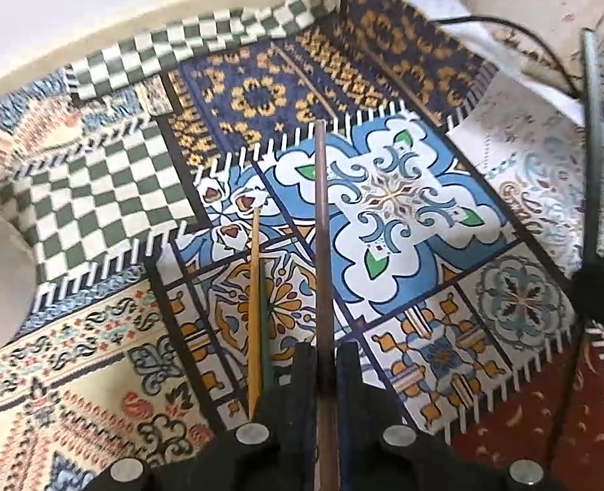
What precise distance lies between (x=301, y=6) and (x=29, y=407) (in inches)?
14.81

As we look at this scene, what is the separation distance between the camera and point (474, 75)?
0.774ft

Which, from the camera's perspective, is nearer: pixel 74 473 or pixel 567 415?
pixel 74 473

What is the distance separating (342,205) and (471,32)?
0.686 ft

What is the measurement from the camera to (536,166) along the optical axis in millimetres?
251

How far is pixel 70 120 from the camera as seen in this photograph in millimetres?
278

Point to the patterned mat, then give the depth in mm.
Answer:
(97,198), 237 mm

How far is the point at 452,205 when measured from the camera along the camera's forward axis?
0.250 m

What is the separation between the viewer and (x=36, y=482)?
0.154 m

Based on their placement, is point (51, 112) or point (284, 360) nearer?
point (284, 360)

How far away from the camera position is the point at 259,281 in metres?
0.217

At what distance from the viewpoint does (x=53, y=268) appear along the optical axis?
0.217 m

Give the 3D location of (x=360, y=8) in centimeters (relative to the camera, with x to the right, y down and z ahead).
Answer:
(4.1, -17.9, 26.7)

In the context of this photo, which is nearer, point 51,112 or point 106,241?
point 106,241

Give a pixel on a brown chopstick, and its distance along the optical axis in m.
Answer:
(322, 238), 0.155 m

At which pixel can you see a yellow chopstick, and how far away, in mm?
(255,304), 210 mm

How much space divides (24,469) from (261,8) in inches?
15.95

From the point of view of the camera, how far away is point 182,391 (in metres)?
0.188

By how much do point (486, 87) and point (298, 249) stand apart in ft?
0.541

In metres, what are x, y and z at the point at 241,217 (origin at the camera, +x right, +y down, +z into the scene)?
(-0.036, -0.017, 0.240)
